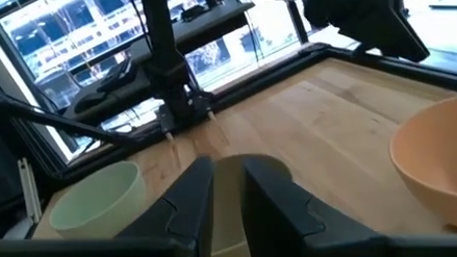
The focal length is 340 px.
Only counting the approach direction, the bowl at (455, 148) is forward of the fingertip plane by 21.4 centimetres.
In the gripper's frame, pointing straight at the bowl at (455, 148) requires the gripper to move down.
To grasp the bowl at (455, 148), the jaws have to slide right.
